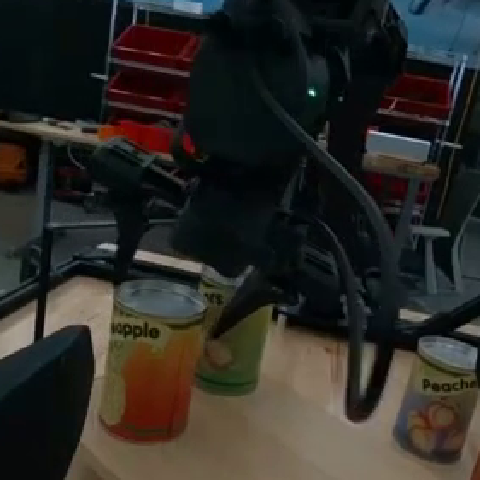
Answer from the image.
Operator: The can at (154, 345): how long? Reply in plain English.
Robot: 11 centimeters or so.
